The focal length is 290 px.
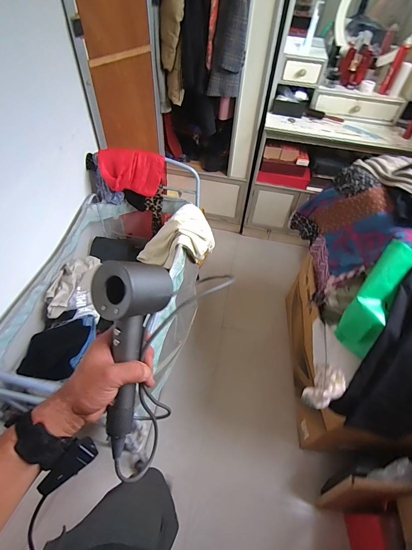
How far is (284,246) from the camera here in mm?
2261

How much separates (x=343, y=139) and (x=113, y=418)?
1.813 meters

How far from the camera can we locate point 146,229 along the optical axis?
1834 mm

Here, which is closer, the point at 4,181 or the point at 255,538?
the point at 4,181

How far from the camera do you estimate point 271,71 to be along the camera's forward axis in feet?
5.394

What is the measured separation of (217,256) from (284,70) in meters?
1.220

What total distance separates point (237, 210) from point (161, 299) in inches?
73.49

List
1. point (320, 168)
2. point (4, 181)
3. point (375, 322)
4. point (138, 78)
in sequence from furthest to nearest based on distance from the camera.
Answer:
point (320, 168)
point (138, 78)
point (4, 181)
point (375, 322)

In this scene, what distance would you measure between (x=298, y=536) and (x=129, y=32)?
239.2 centimetres

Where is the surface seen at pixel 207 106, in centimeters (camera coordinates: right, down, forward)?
(0.7, -97.8, 168.8)

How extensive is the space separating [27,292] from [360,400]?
122.7 cm

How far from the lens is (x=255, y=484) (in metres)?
1.355

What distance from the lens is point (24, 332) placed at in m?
1.166

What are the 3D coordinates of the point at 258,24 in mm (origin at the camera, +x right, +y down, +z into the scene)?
(244, -1164, 1349)

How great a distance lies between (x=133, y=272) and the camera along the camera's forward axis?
37.6cm

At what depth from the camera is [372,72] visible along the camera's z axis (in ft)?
5.652

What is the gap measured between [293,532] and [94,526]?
3.561ft

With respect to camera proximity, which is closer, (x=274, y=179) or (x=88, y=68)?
(x=88, y=68)

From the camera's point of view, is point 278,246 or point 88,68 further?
point 278,246

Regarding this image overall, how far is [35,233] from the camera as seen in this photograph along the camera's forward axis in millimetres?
1333

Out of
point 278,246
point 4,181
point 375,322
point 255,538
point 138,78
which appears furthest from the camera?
point 278,246

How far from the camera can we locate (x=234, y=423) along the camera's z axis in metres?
1.473

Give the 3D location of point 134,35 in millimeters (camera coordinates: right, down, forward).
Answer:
(-343, -1145, 1391)
